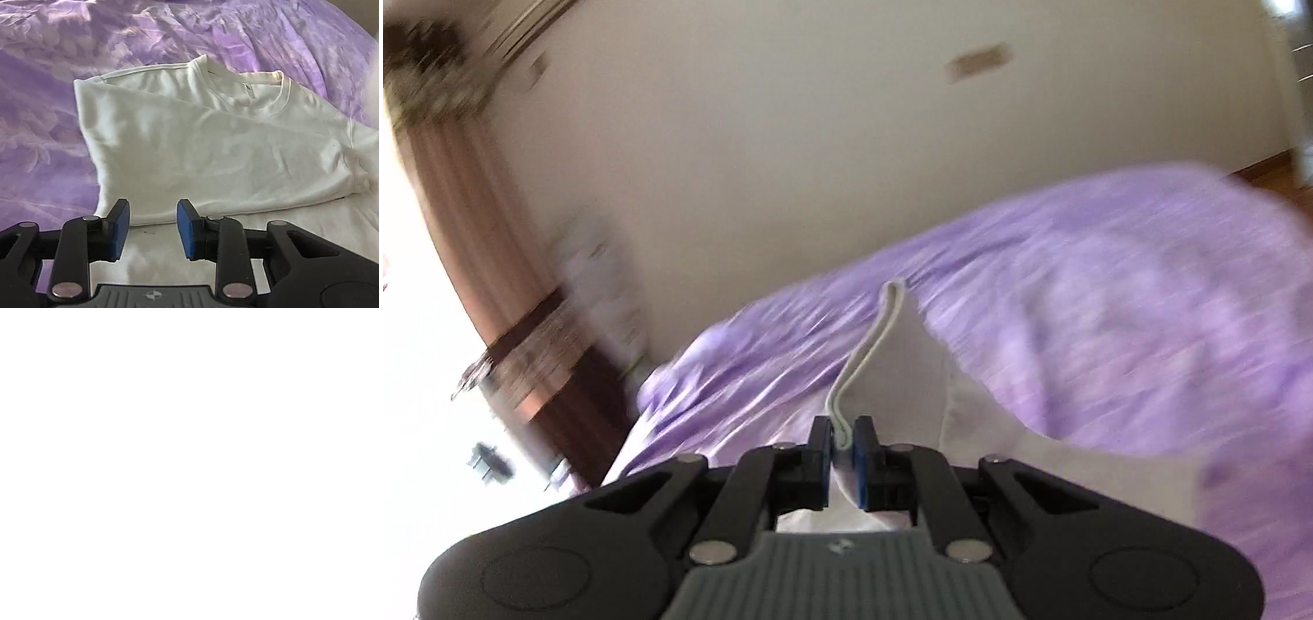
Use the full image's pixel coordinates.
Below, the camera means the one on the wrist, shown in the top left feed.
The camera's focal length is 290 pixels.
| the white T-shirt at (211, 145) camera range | 39.0 cm |
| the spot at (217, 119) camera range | 41.6 cm |
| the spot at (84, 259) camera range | 7.3 cm |
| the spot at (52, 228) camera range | 24.6 cm |
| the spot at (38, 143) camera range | 29.4 cm |
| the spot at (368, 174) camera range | 45.1 cm |
